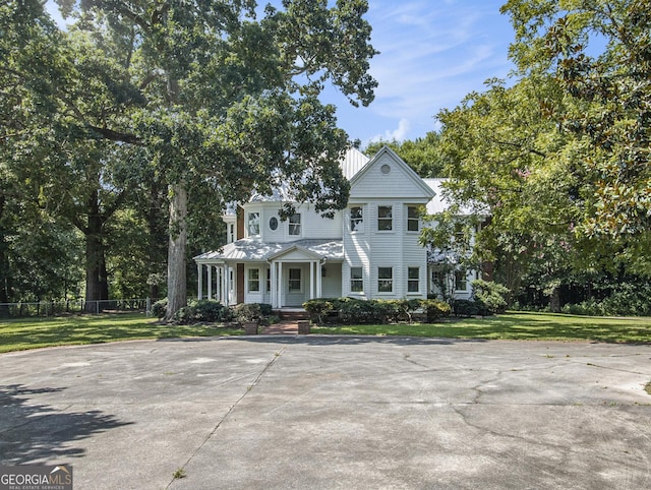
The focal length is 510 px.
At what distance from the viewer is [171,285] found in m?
25.3

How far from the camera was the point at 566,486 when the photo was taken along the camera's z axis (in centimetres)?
492

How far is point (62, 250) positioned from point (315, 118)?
24.0 meters

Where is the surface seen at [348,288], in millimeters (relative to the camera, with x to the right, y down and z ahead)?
(1282, 2421, 28484)

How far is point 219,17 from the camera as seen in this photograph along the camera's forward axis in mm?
22969

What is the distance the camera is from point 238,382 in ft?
32.6

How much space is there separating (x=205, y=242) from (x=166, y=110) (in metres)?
7.52

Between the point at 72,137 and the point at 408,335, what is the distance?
625 inches

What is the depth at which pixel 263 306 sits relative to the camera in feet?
87.4

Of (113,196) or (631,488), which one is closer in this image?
(631,488)

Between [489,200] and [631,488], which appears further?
[489,200]

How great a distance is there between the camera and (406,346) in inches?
619

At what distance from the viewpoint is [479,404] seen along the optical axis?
26.6 feet

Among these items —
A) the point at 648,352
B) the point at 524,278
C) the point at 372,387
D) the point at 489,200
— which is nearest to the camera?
the point at 372,387

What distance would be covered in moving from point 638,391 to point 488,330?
38.4ft

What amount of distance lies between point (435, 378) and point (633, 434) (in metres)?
4.10

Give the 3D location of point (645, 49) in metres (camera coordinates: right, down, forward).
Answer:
(5.52, -3.38, 8.77)

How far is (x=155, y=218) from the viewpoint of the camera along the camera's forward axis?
39344 millimetres

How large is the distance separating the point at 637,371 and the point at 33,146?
23.4m

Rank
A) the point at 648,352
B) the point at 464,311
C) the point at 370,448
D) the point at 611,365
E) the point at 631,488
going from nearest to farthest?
1. the point at 631,488
2. the point at 370,448
3. the point at 611,365
4. the point at 648,352
5. the point at 464,311

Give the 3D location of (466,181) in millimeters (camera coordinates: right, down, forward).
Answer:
(5912, -2668, 21344)

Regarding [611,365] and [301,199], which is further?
[301,199]

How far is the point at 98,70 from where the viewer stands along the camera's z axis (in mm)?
23219
